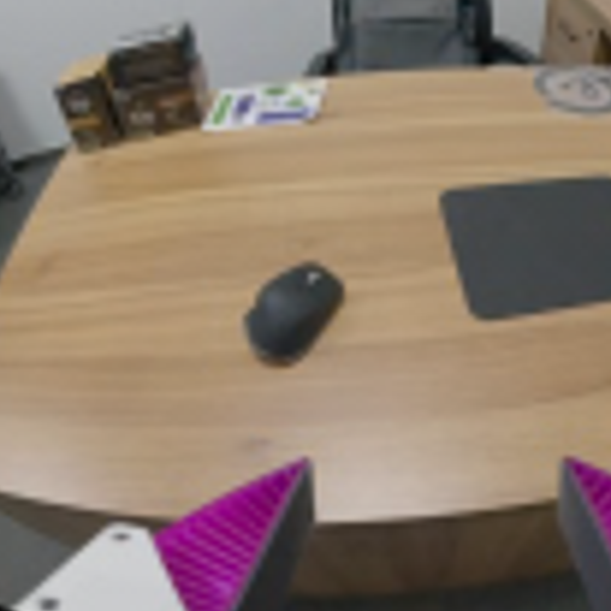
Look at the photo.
* **black mouse visible:** yes
* **the spot at pixel (263, 530) depth estimate (m):** 0.13
* **the spot at pixel (299, 50) distance from lens (m):** 1.91
* **wooden table position in the image:** (192, 376)
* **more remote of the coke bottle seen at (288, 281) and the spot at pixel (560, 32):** not visible
